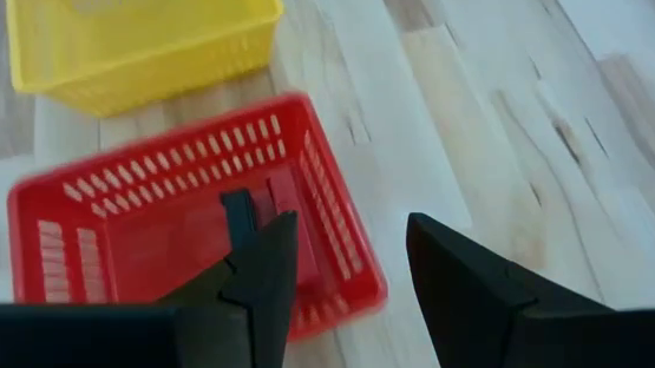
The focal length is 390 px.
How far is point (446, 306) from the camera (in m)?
0.080
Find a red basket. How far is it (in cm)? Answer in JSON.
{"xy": [117, 218], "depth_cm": 23.1}
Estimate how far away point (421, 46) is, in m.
0.280
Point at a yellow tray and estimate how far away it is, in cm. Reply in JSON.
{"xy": [143, 23], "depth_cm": 28.7}
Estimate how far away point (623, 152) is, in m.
0.248
